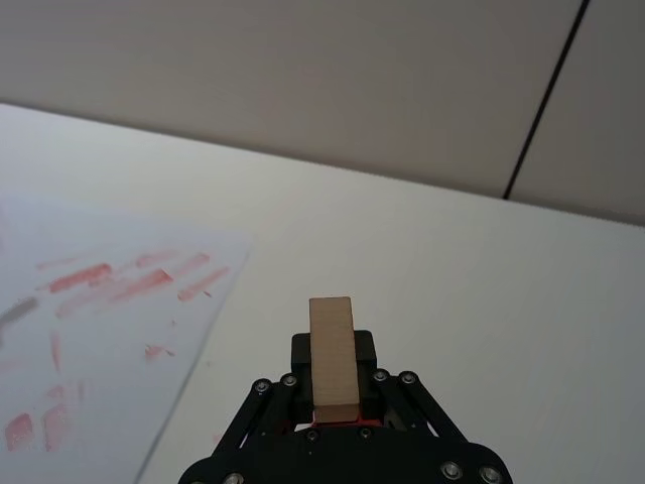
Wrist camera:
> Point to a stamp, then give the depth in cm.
(x=332, y=348), 15.5cm
